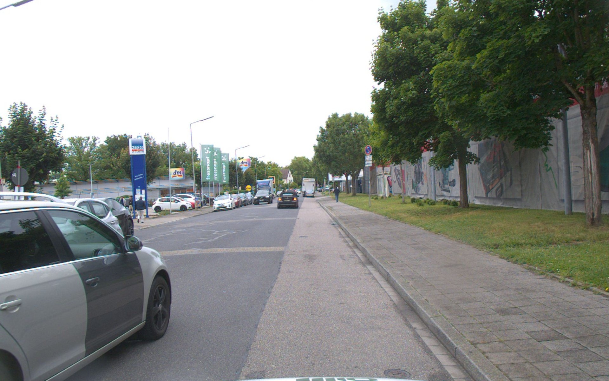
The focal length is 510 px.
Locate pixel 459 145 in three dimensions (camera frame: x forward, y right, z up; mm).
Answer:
(20320, 5967, 1596)

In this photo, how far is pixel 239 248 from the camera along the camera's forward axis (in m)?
13.4

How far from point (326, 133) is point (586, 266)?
59.4 meters

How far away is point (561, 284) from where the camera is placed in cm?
678

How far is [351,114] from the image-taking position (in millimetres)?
65459

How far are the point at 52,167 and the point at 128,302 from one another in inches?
1023

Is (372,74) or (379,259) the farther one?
(372,74)

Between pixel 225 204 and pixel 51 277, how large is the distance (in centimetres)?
4608

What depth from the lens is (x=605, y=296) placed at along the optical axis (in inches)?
233

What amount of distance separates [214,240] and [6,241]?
12871 millimetres

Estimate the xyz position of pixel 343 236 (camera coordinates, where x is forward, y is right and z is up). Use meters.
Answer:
(16.75, 1.13, -1.53)

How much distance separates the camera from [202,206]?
5733 cm

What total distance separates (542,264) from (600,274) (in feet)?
4.44

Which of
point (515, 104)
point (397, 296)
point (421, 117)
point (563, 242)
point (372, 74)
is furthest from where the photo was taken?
point (372, 74)

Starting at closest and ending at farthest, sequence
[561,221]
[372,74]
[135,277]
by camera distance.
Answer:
[135,277] → [561,221] → [372,74]

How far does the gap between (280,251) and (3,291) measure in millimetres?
9684

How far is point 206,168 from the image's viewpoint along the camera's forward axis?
190ft

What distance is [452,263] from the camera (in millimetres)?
9088

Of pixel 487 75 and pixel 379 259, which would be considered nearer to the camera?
pixel 379 259

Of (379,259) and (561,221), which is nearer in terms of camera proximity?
(379,259)

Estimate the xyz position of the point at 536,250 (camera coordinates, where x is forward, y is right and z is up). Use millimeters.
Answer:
(8972, 3970, -1049)

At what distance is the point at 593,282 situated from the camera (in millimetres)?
6506

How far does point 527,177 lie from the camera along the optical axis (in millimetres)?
20564
